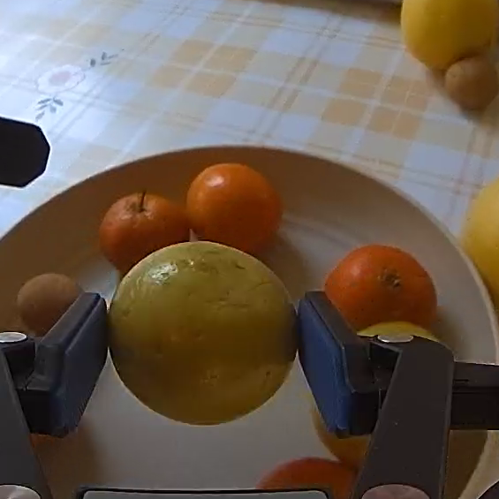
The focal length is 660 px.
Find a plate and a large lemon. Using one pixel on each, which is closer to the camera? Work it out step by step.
Plate: pixel (338, 207), depth ~ 26.3 cm
Large lemon: pixel (200, 319), depth ~ 12.7 cm
Depths: 12.7 < 26.3
Closer to the camera: large lemon
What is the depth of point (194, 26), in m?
0.42
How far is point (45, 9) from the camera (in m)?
0.47
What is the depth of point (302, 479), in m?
0.18
